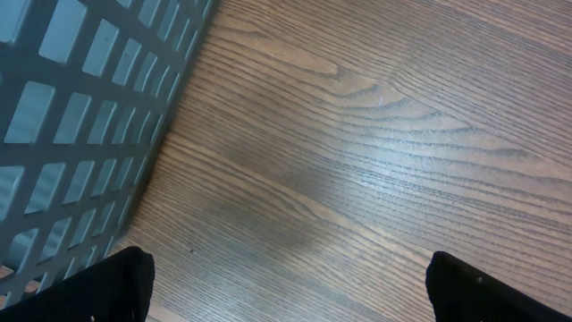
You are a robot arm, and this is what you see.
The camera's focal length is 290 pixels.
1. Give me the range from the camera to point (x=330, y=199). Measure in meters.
0.274 meters
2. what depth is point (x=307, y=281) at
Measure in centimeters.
27.6 centimeters
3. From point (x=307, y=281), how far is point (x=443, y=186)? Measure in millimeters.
154 millimeters
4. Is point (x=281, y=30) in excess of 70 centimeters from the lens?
No
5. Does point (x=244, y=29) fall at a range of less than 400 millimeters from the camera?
Yes
